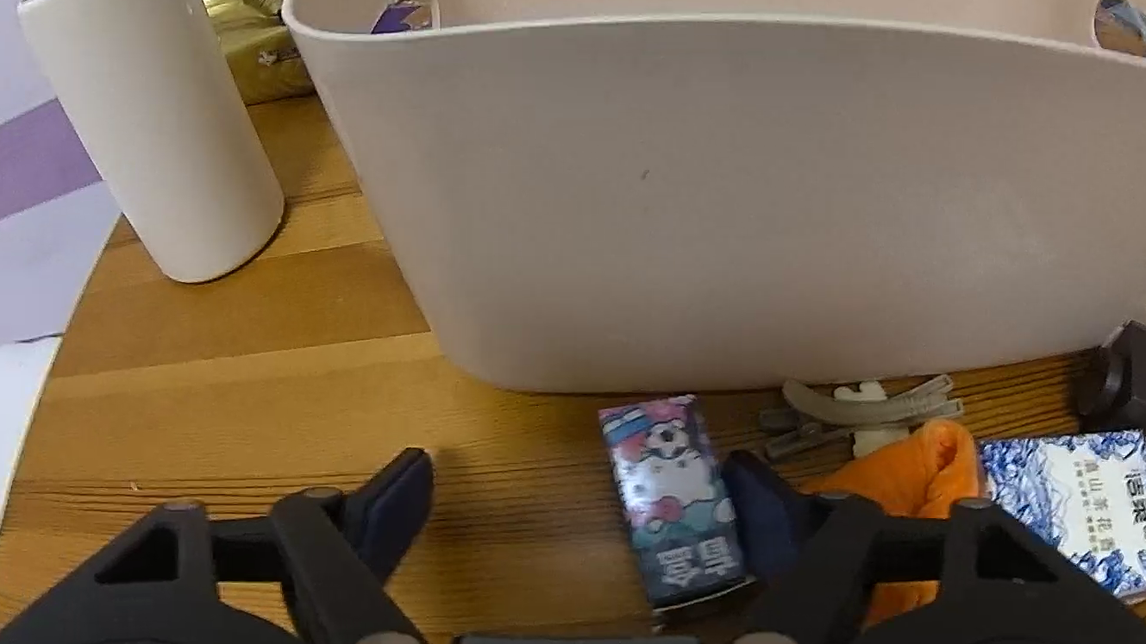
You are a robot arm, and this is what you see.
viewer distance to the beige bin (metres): 0.099
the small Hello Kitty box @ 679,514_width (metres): 0.023
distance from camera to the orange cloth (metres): 0.135
